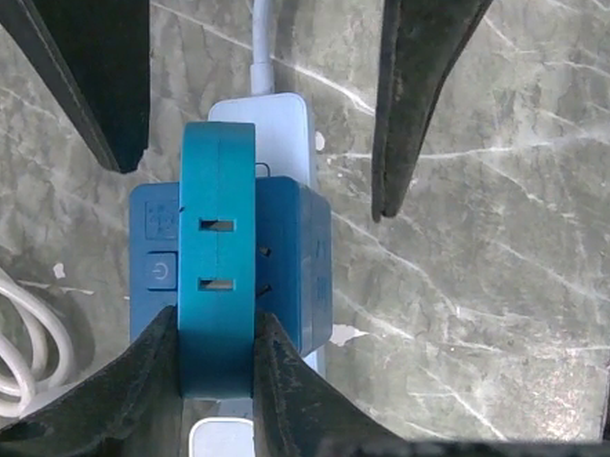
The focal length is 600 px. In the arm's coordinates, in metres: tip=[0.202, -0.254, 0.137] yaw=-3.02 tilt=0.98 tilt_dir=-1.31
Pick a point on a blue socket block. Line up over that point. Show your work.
Blue socket block: at (294, 274)
Where the gripper would land: (222, 320)
Gap right in the picture ≈ 0.013 m
Gap up in the picture ≈ 0.013 m
Picture right, in the arm's axes = (cos(yaw), sin(yaw)) = (cos(-3.02), sin(-3.02)) = (-0.993, -0.121)
Picture up, in the arm's axes = (-sin(yaw), cos(yaw)) = (0.121, -0.993)
Move = gap right × picture right + gap up × picture up = 0.013 × (-0.993, -0.121) + 0.013 × (0.121, -0.993) = (-0.011, -0.014) m
New position = tip + move = (0.202, -0.254) + (-0.011, -0.014) = (0.191, -0.268) m
Length of the move = √((-0.011)² + (-0.014)²) = 0.018 m
Already lined up (within 0.02 m)? 0.018 < 0.02, so yes
